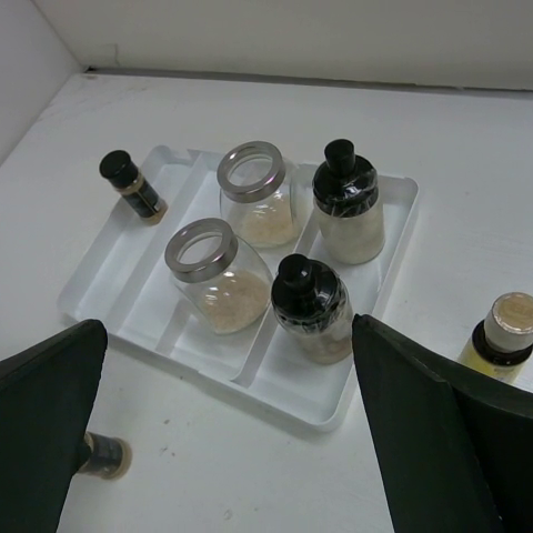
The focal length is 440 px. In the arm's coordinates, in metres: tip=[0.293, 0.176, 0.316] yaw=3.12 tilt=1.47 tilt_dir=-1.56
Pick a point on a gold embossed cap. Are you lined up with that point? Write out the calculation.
Gold embossed cap: pixel (515, 317)
Going straight down, the gripper lands at: (339, 468)
Offset right in the image ~ 0.130 m
Offset up in the image ~ 0.050 m
Image right, in the arm's axes = (cos(yaw), sin(yaw)) = (cos(3.12), sin(3.12)) = (-1.000, 0.022)
Image up, in the arm's axes = (-sin(yaw), cos(yaw)) = (-0.022, -1.000)
Move = offset right * image right + offset up * image up = 0.130 * (-1.000, 0.022) + 0.050 * (-0.022, -1.000) = (-0.131, -0.047) m
Target = tip + move = (0.293, 0.176) + (-0.131, -0.047) = (0.162, 0.129) m
Length of the move = sqrt((-0.131)**2 + (-0.047)**2) = 0.139 m
Lined up (within 0.02 m)? 0.139 >= 0.02, so no
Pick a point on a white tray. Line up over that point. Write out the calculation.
White tray: pixel (121, 288)
Going straight down, the gripper lands at: (339, 468)
Offset right in the image ~ -0.242 m
Offset up in the image ~ 0.221 m
Image right, in the arm's axes = (cos(yaw), sin(yaw)) = (cos(3.12), sin(3.12)) = (-1.000, 0.022)
Image up, in the arm's axes = (-sin(yaw), cos(yaw)) = (-0.022, -1.000)
Move = offset right * image right + offset up * image up = -0.242 * (-1.000, 0.022) + 0.221 * (-0.022, -1.000) = (0.237, -0.226) m
Target = tip + move = (0.293, 0.176) + (0.237, -0.226) = (0.530, -0.050) m
Length of the move = sqrt(0.237**2 + (-0.226)**2) = 0.327 m
Lined up already (within 0.02 m)? 0.327 >= 0.02, so no
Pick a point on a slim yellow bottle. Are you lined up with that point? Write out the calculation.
Slim yellow bottle: pixel (501, 343)
Going straight down, the gripper lands at: (339, 468)
Offset right in the image ~ 0.122 m
Offset up in the image ~ 0.043 m
Image right, in the arm's axes = (cos(yaw), sin(yaw)) = (cos(3.12), sin(3.12)) = (-1.000, 0.022)
Image up, in the arm's axes = (-sin(yaw), cos(yaw)) = (-0.022, -1.000)
Move = offset right * image right + offset up * image up = 0.122 * (-1.000, 0.022) + 0.043 * (-0.022, -1.000) = (-0.123, -0.040) m
Target = tip + move = (0.293, 0.176) + (-0.123, -0.040) = (0.170, 0.136) m
Length of the move = sqrt((-0.123)**2 + (-0.040)**2) = 0.129 m
Lined up (within 0.02 m)? 0.129 >= 0.02, so no
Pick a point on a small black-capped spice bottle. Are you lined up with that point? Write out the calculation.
Small black-capped spice bottle: pixel (119, 169)
Going straight down, the gripper lands at: (339, 468)
Offset right in the image ~ -0.194 m
Offset up in the image ~ 0.307 m
Image right, in the arm's axes = (cos(yaw), sin(yaw)) = (cos(3.12), sin(3.12)) = (-1.000, 0.022)
Image up, in the arm's axes = (-sin(yaw), cos(yaw)) = (-0.022, -1.000)
Move = offset right * image right + offset up * image up = -0.194 * (-1.000, 0.022) + 0.307 * (-0.022, -1.000) = (0.187, -0.311) m
Target = tip + move = (0.293, 0.176) + (0.187, -0.311) = (0.480, -0.135) m
Length of the move = sqrt(0.187**2 + (-0.311)**2) = 0.363 m
Lined up (within 0.02 m)? 0.363 >= 0.02, so no
